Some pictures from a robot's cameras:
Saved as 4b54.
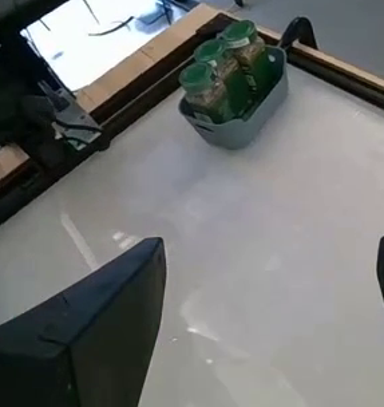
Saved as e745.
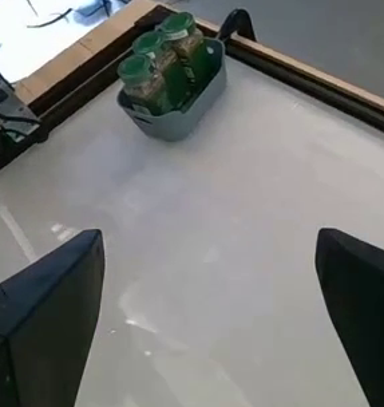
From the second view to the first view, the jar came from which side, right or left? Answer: left
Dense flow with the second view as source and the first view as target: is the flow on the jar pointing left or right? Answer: right
